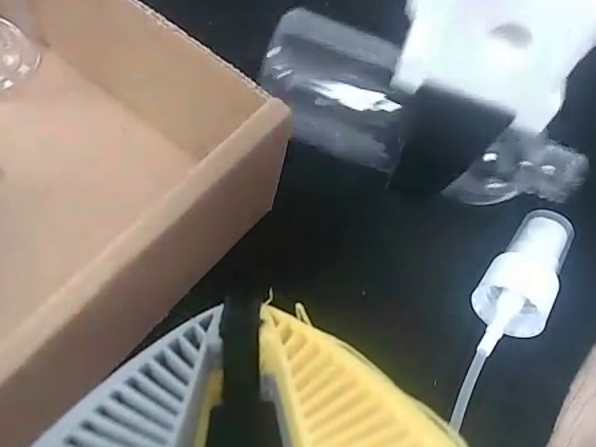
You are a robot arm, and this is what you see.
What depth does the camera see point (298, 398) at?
106 mm
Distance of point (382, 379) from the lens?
108 mm
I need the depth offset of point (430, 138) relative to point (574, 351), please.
-39 mm
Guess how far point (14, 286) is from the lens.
195 mm
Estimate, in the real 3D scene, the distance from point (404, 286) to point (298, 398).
112 mm
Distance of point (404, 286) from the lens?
211 mm
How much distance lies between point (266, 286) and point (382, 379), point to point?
100 mm
